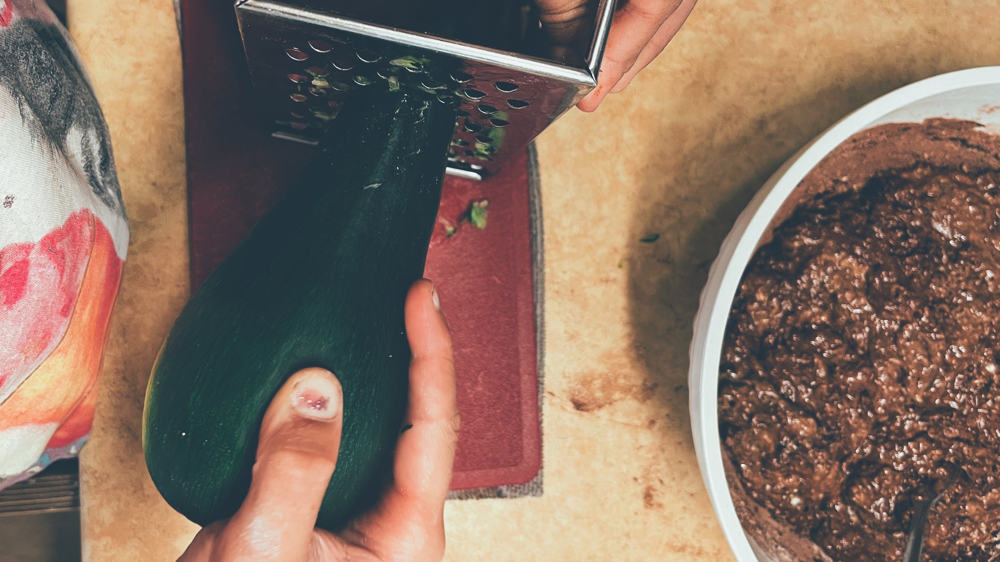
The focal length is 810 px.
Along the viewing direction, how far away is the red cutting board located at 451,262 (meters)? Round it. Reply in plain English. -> It's roughly 0.35 m from the lens.
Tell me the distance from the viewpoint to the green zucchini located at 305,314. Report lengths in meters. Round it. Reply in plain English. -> Somewhere near 0.25 m.
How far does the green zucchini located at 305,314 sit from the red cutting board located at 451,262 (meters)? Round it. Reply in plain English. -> The distance is about 0.11 m.
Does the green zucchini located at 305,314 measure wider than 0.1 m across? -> Nope.
